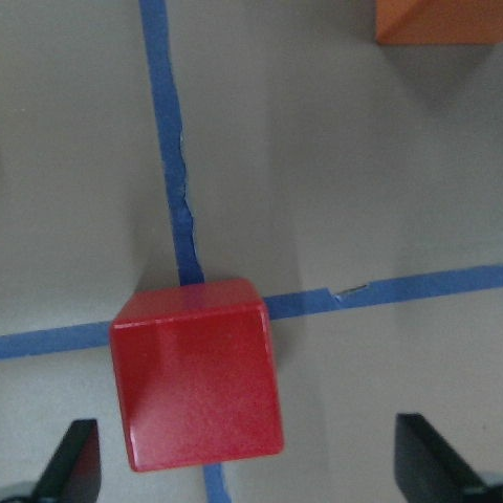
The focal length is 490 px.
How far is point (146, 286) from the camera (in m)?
0.20
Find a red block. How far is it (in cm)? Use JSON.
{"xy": [195, 369], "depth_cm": 15.1}
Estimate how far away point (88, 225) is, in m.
0.19
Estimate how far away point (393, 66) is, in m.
0.19
